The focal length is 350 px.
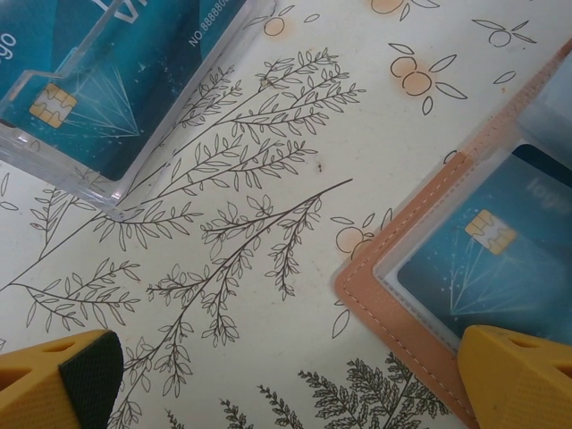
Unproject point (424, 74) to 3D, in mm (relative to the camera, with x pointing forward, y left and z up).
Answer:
(120, -49, 48)

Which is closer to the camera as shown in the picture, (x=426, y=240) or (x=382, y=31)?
(x=426, y=240)

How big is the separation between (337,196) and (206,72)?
68mm

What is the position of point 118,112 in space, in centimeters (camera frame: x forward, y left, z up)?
(11.6, 5.4, 3.4)

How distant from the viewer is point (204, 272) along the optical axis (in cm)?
11.7

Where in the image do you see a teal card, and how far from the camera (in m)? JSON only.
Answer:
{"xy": [125, 81], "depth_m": 0.114}

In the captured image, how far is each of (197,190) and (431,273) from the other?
0.265 ft

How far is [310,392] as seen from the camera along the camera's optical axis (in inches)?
4.04

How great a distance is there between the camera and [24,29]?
9.9 centimetres

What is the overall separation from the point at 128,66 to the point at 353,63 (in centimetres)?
7.7

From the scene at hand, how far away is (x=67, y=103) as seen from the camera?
0.107 meters

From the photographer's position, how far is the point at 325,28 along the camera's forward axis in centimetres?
13.2

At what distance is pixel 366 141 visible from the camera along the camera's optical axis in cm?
11.8

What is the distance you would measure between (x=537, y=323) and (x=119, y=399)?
12.5 centimetres

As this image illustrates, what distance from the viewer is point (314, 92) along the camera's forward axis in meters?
0.126

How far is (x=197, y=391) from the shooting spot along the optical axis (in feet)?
0.356

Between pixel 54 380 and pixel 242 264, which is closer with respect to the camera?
pixel 54 380

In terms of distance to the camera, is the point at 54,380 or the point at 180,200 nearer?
the point at 54,380
